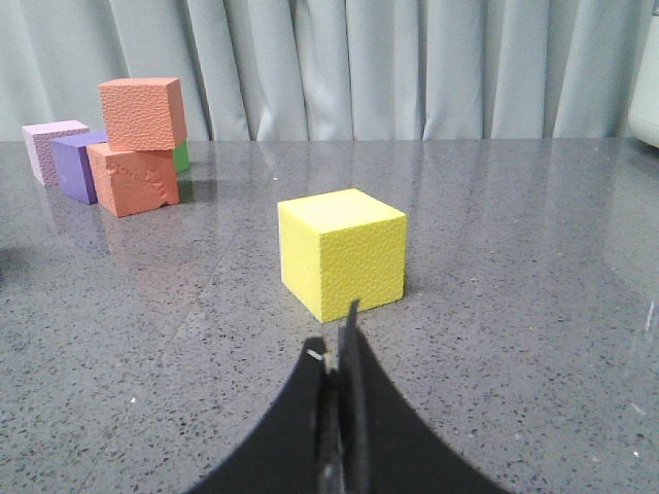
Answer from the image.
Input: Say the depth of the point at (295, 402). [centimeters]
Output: 8.4 cm
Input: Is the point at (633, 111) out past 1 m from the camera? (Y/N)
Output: N
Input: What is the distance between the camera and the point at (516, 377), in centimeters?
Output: 25.8 cm
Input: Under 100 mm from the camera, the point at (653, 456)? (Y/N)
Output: N
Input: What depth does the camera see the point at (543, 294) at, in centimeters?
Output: 33.3 cm
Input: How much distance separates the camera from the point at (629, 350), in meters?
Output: 0.277 m
